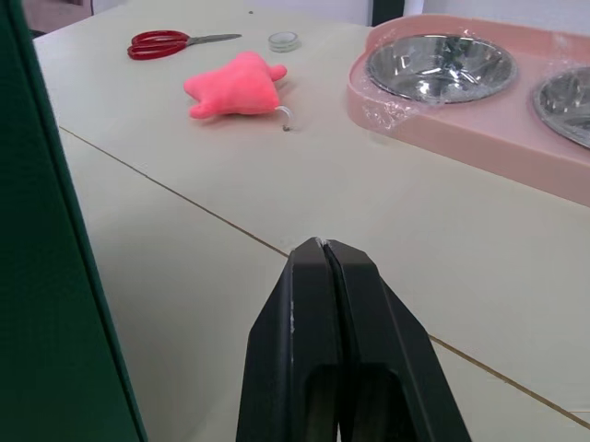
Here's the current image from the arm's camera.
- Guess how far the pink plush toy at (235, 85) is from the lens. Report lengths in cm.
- Roughly 35.5 centimetres
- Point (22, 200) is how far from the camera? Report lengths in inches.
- Roughly 2.4 inches
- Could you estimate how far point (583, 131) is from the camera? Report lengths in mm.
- Roughly 279 millimetres
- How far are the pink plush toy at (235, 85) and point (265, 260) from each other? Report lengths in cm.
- Roughly 19.3 centimetres
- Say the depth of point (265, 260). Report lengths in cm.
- Roughly 25.7 centimetres
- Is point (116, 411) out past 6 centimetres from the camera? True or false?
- True
